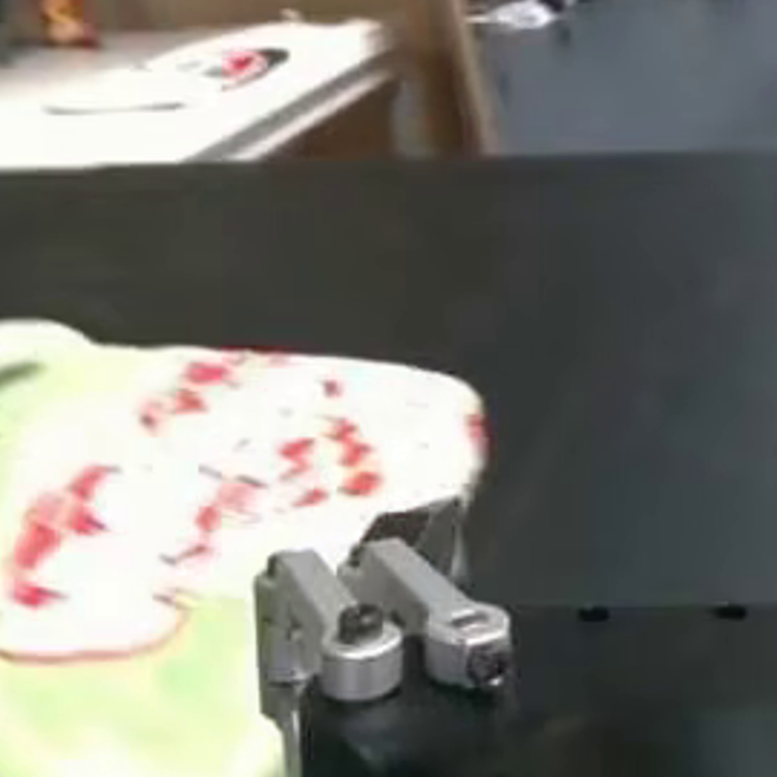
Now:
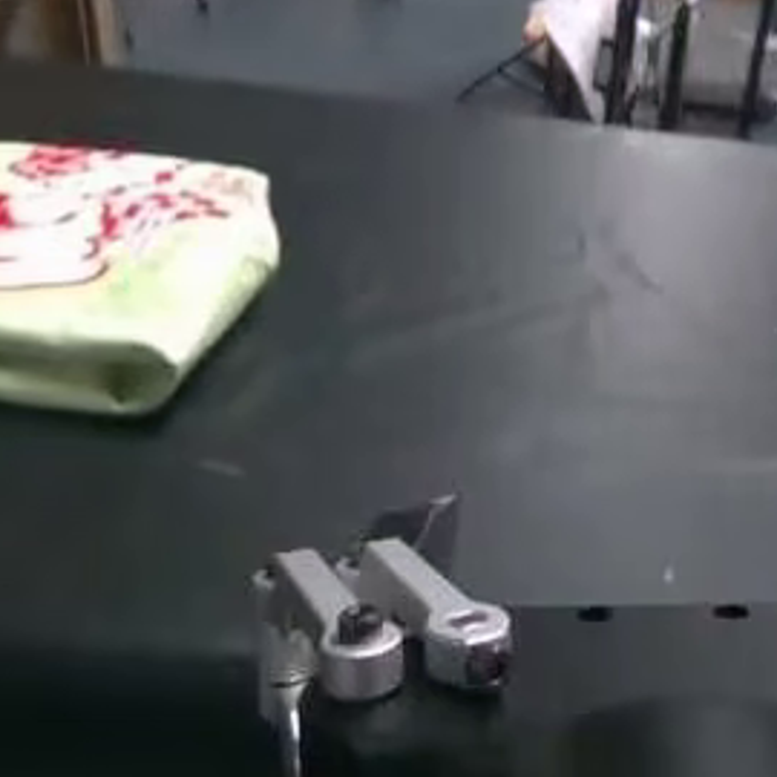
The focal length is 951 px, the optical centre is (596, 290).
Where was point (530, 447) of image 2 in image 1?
out of view
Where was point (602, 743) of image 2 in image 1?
on the gripper
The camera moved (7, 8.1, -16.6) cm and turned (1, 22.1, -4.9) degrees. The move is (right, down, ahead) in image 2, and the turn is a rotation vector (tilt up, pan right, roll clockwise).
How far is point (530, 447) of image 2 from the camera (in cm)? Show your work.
Same point in image 1: out of view, so can't triangulate
Depth ≈ 39.7 cm
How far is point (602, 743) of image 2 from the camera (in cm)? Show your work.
Same point in image 1: it moves with the camera, so can't triangulate
Depth ≈ 13.8 cm
